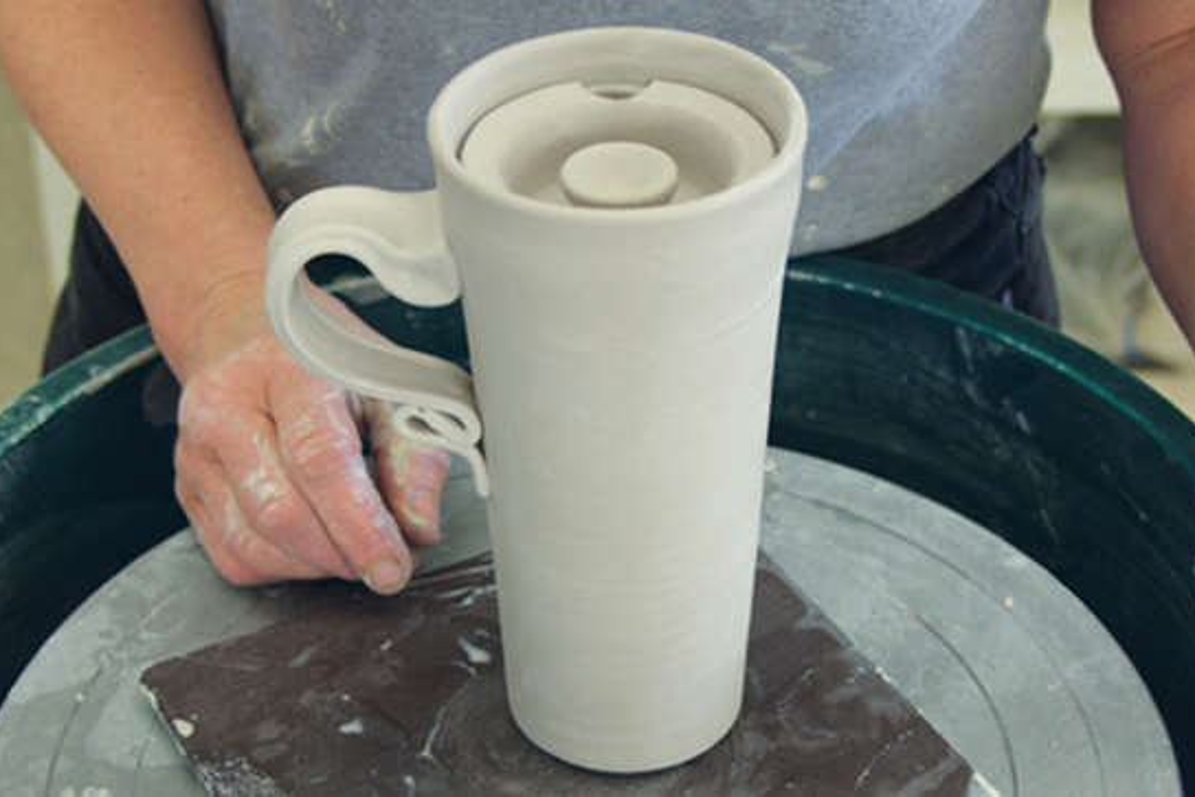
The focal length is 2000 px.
Could you estimate how far the clay lid is from the camera? Reply in plain English.

The camera's distance to the clay lid comes out to 53.0 centimeters.

Could you estimate how far the cylindrical clay form at (x=589, y=358) is from the camera? Reply in plain English.

The camera's distance to the cylindrical clay form at (x=589, y=358) comes out to 52.6 centimeters.

Could you estimate how far the mug rim is from the camera? Reply in plain English.

The camera's distance to the mug rim comes out to 56.1 centimeters.

Could you estimate how far the mug handle is from the camera? Reply in plain English.

The camera's distance to the mug handle comes out to 54.2 centimeters.

